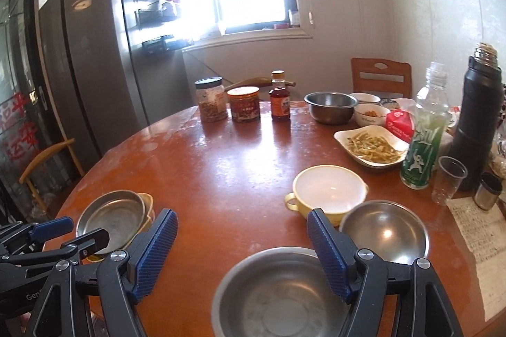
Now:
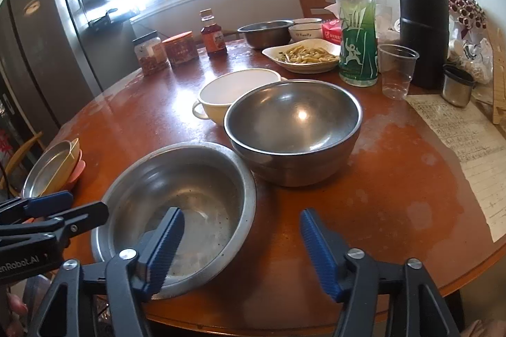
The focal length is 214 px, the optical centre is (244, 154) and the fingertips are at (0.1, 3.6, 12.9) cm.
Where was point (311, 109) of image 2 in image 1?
[394, 229]
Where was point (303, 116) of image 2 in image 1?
[387, 234]
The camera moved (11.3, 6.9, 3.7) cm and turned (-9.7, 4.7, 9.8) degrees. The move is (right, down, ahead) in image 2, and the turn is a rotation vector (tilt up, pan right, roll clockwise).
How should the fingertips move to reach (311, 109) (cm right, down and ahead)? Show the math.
Match in image 1: (394, 229)
Lens distortion: too large to triangulate
Depth: about 20.1 cm
Right of the camera: about 6.6 cm
Down from the camera: about -4.5 cm
Offset = (right, down, depth) - fingertips = (6.6, -4.5, 20.1) - (0.1, 3.6, 12.9) = (6.5, -8.1, 7.2) cm
If I closed now, would that point be between the fingertips? no
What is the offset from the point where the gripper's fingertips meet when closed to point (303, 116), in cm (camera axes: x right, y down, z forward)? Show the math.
Match in image 1: (387, 234)
Lens distortion: too large to triangulate
Depth: about 20.5 cm
Right of the camera: about 5.8 cm
Down from the camera: about -3.8 cm
Offset = (right, down, depth) - fingertips = (5.8, -3.8, 20.5) - (0.1, 3.6, 12.9) = (5.7, -7.4, 7.6) cm
If I closed now, would that point be between the fingertips? no
